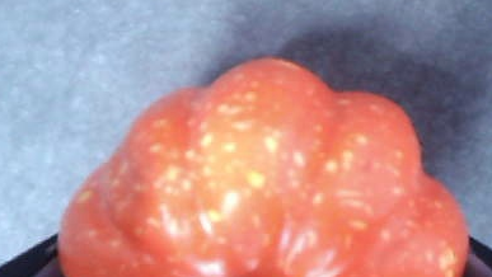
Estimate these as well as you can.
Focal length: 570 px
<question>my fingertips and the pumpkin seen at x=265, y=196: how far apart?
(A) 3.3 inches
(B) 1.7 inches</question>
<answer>B</answer>
